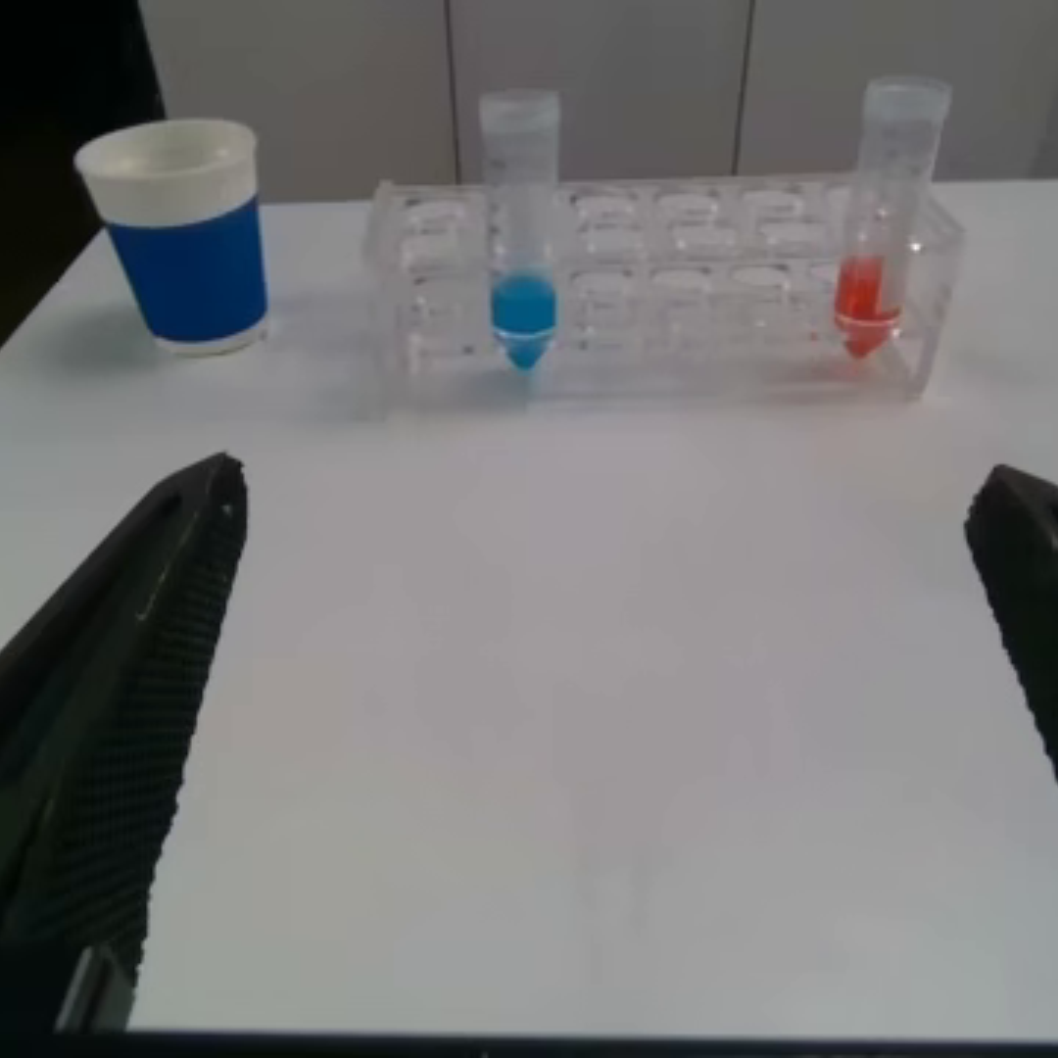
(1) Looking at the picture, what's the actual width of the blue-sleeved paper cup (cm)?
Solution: Around 6.3 cm
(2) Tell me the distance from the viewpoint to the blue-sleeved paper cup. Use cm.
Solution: Around 44.2 cm
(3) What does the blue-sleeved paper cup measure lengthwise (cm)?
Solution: Around 10.7 cm
